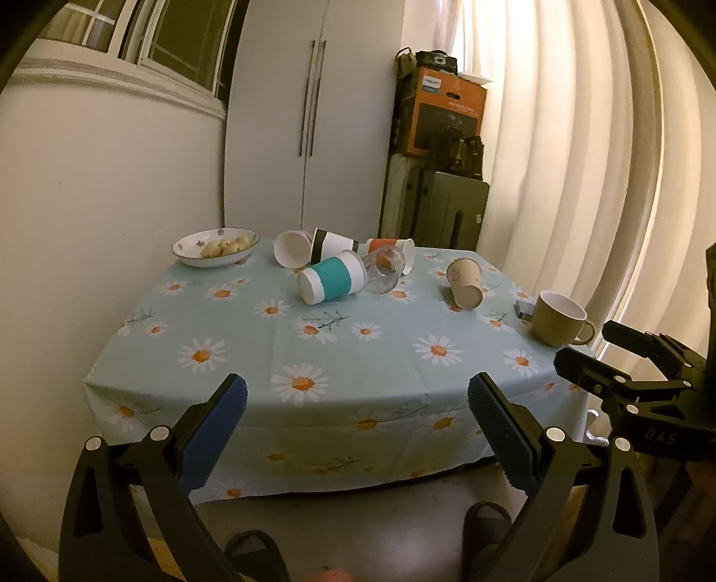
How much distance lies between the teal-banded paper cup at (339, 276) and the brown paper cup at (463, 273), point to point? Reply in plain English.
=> roughly 8.8 inches
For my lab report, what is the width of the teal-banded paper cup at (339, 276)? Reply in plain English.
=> 2.4 inches wide.
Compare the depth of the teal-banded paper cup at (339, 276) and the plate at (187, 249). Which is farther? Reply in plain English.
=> The plate is further.
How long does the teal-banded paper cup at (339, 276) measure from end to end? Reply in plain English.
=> Approximately 4.2 inches.
